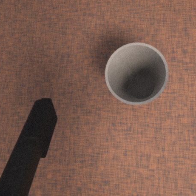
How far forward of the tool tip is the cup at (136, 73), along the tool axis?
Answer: In the pointing direction, the distance still to close between the jaws and the cup at (136, 73) is 17.1 cm.
